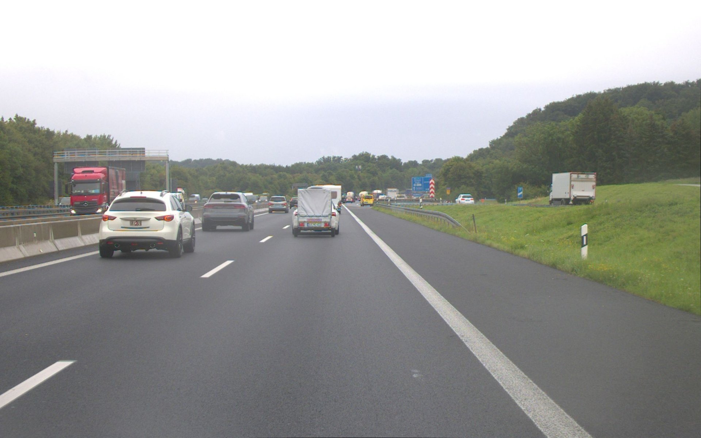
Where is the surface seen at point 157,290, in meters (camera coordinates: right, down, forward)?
(-3.00, 1.19, 19.68)

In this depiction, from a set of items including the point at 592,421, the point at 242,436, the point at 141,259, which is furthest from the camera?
the point at 141,259

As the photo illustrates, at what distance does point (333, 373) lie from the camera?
35.2 ft

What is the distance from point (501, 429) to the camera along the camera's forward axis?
8.32m

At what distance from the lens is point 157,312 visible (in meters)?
16.2

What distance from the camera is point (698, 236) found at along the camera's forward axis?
1332 inches

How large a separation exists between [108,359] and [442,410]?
3953 millimetres

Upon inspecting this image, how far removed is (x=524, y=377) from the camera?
10.7 m

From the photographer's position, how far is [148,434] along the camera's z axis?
8.00 meters

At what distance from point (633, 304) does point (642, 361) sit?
6.41 m

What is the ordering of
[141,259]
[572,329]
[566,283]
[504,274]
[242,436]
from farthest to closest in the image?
[141,259] > [504,274] > [566,283] > [572,329] > [242,436]

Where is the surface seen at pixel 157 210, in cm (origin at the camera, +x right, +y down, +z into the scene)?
(-446, -11, 2929)

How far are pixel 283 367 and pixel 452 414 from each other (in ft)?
8.79

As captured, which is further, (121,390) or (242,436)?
(121,390)

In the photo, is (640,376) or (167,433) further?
(640,376)

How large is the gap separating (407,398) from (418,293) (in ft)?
32.4

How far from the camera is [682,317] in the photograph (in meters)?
16.0

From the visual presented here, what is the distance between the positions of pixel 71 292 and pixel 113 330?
5521 millimetres

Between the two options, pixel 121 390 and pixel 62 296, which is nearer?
pixel 121 390

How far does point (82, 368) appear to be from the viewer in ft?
35.6

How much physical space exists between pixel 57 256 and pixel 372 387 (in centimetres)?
2152

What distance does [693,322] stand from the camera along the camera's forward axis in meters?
15.4

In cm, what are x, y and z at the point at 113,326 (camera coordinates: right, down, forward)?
(-274, 130, 1460)
